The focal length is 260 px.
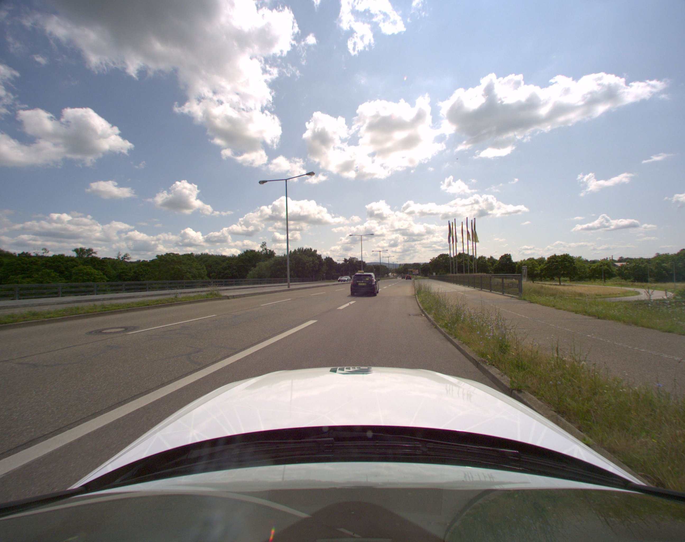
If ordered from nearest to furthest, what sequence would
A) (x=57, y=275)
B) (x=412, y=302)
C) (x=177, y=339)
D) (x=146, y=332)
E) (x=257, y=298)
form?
(x=177, y=339) < (x=146, y=332) < (x=412, y=302) < (x=257, y=298) < (x=57, y=275)

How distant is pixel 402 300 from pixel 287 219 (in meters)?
14.4

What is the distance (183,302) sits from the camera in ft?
39.4

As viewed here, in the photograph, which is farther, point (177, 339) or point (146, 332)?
point (146, 332)

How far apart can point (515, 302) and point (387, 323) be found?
6237mm

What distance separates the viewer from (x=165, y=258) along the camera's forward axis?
75.0 metres

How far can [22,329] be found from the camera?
6899 mm

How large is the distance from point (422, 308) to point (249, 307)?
736 cm

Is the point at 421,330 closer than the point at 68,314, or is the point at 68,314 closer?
the point at 421,330

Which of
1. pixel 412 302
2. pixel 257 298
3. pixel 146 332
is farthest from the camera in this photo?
pixel 257 298

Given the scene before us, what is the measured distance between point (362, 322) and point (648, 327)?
21.6ft

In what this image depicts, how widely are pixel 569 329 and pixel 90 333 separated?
1152cm

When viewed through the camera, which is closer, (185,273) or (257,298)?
(257,298)

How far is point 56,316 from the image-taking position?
7.85 meters

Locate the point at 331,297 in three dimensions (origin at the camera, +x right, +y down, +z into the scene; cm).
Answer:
(-97, 173, 1577)

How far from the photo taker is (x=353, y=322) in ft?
26.0

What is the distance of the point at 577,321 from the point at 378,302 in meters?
7.93

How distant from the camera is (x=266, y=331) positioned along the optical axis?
6852 mm

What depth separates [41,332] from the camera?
6.60 meters

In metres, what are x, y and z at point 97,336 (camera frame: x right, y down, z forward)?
(-6.02, 1.59, 6.17)

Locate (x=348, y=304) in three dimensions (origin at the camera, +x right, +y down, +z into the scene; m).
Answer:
(0.07, 1.70, 12.67)

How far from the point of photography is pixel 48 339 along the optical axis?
19.3ft

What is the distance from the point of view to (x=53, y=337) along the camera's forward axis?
19.9 feet
